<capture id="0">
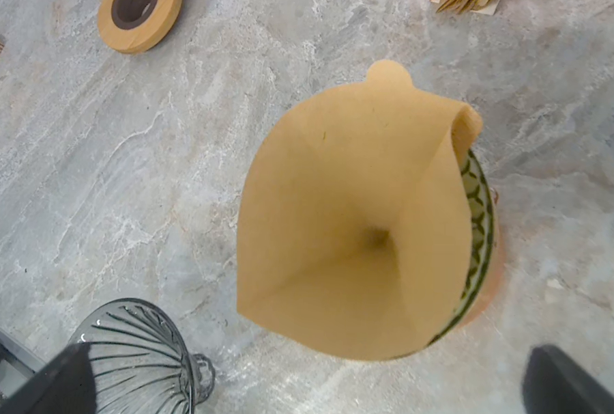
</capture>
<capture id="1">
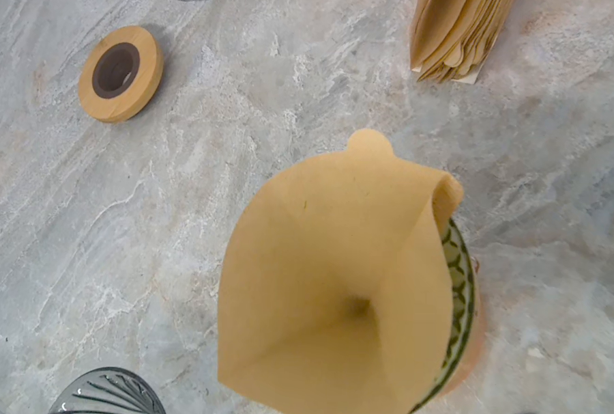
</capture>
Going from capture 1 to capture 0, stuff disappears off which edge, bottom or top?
Top.
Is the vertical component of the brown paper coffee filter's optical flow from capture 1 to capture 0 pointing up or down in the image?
Up.
